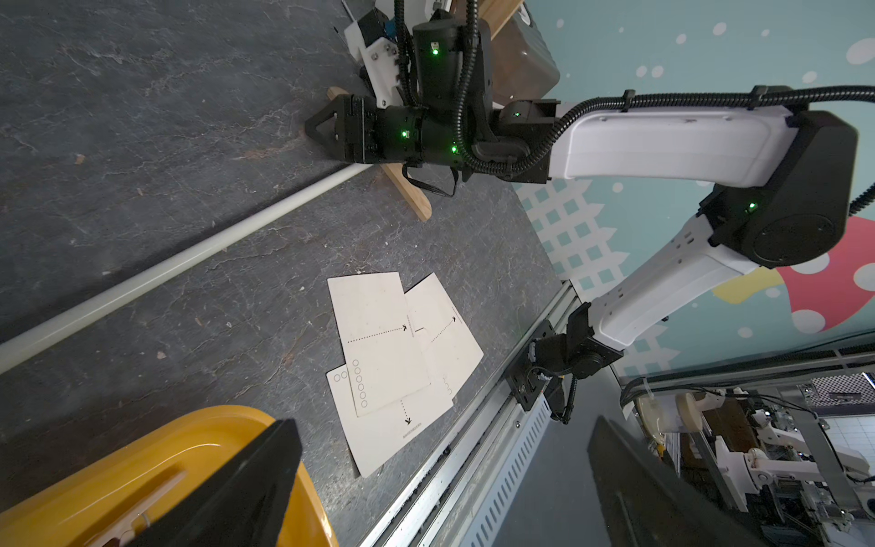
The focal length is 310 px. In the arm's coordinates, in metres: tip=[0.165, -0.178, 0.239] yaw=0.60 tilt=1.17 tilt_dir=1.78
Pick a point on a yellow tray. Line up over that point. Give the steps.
Yellow tray: pixel (77, 508)
Where the gripper would land: (247, 454)
Gap right in the image ≈ -0.082 m
Gap up in the image ≈ -0.024 m
Image right, in the arm's axes = (cos(yaw), sin(yaw)) = (cos(0.60), sin(0.60)) = (0.825, 0.565)
Image up, in the arm's axes = (-sin(yaw), cos(yaw)) = (-0.565, 0.825)
Move = gap right × image right + gap up × image up = -0.082 × (0.825, 0.565) + (-0.024) × (-0.565, 0.825) = (-0.054, -0.066) m
Target = tip + move = (0.165, -0.178) + (-0.054, -0.066) = (0.111, -0.244) m
Distance to move = √((-0.054)² + (-0.066)²) = 0.085 m
Lined up already (within 0.02 m)? 0.085 ≥ 0.02, so no
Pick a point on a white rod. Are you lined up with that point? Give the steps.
White rod: pixel (217, 242)
Where the gripper would land: (247, 454)
Gap right in the image ≈ -0.072 m
Gap up in the image ≈ 0.153 m
Image right, in the arm's axes = (cos(yaw), sin(yaw)) = (cos(0.60), sin(0.60)) = (0.825, 0.565)
Image up, in the arm's axes = (-sin(yaw), cos(yaw)) = (-0.565, 0.825)
Move = gap right × image right + gap up × image up = -0.072 × (0.825, 0.565) + 0.153 × (-0.565, 0.825) = (-0.146, 0.086) m
Target = tip + move = (0.165, -0.178) + (-0.146, 0.086) = (0.019, -0.092) m
Distance to move = √((-0.146)² + 0.086²) = 0.169 m
Lined up (within 0.02 m)? 0.169 ≥ 0.02, so no
